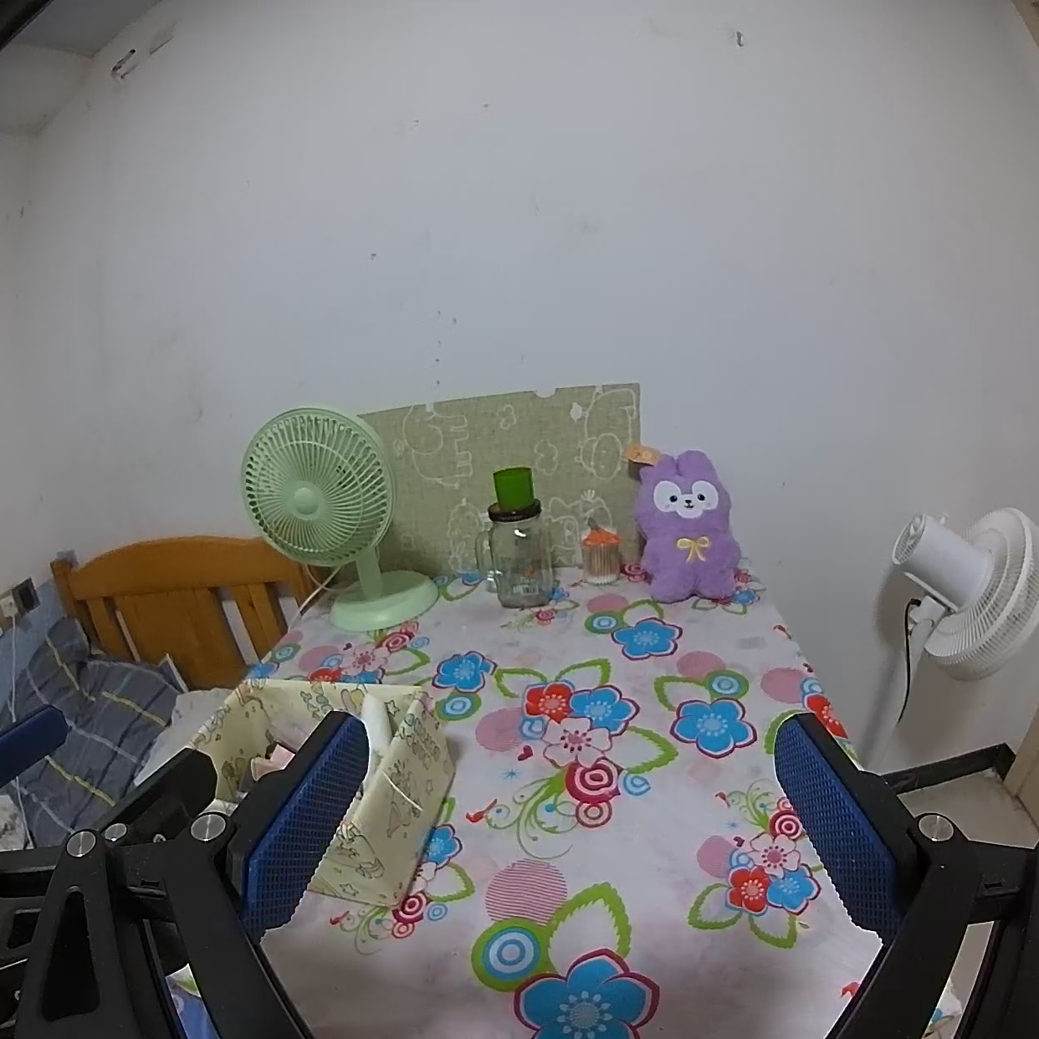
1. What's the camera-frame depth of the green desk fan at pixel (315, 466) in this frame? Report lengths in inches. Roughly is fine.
22 inches
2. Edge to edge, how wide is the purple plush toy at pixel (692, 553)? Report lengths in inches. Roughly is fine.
5 inches
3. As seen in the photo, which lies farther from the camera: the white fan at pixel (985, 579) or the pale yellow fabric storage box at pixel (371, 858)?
the white fan
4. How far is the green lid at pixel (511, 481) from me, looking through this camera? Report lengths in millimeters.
666 millimeters
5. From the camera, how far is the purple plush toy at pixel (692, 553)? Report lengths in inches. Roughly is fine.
27 inches
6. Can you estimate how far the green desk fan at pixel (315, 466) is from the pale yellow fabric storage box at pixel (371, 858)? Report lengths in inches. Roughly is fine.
18 inches
